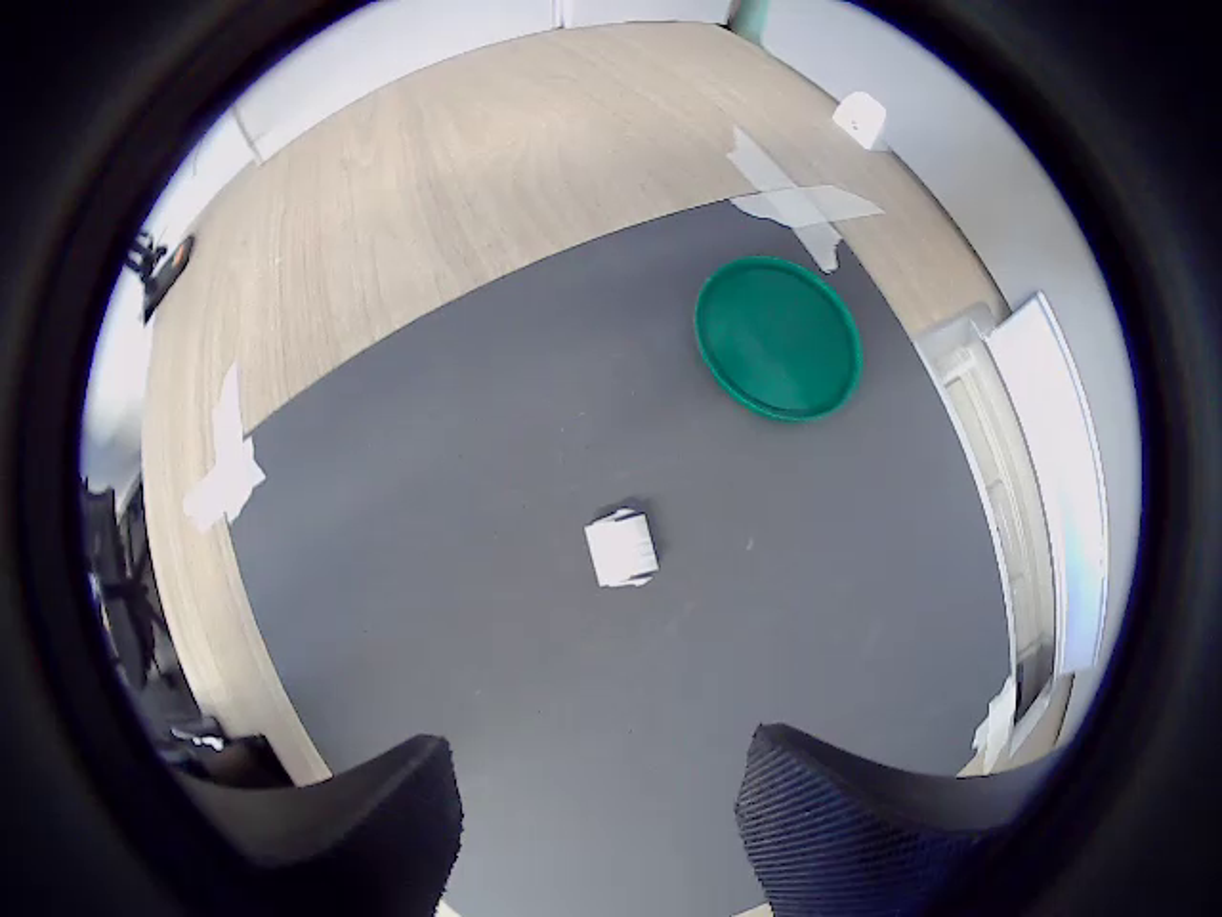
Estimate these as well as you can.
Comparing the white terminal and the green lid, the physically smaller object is the white terminal.
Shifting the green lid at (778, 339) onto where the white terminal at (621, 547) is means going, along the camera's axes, 7 cm left, 9 cm down and 3 cm back.
